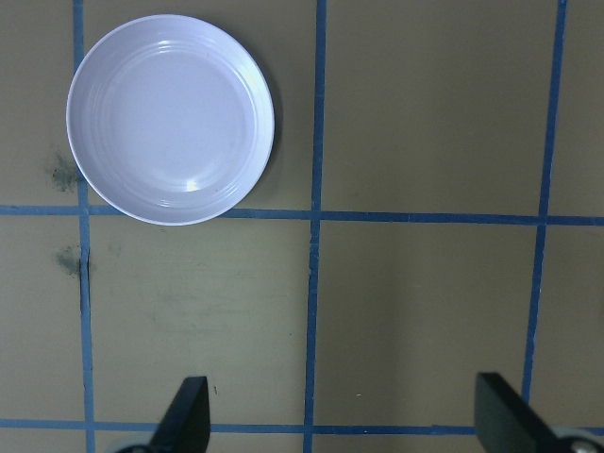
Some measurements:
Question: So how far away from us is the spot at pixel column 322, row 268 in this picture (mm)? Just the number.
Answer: 461

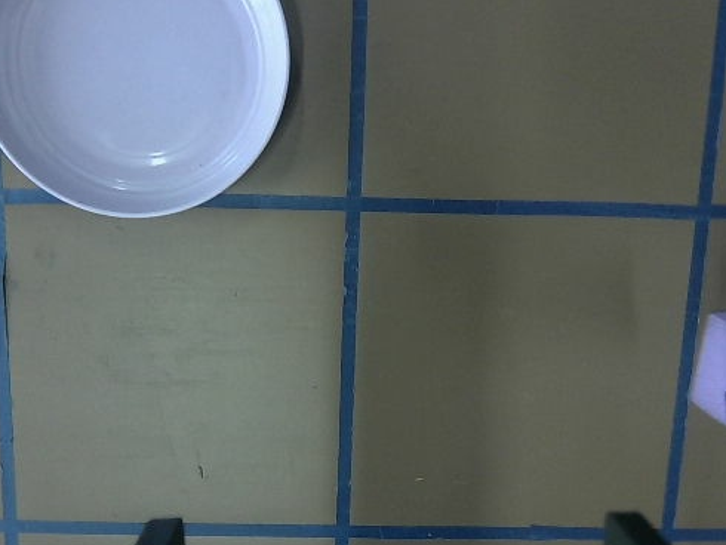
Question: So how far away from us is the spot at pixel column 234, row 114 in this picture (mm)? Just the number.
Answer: 447

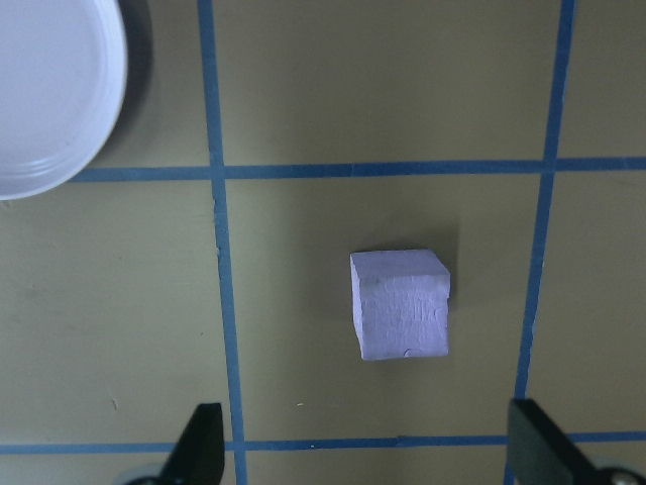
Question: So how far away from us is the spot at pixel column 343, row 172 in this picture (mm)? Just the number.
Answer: 337

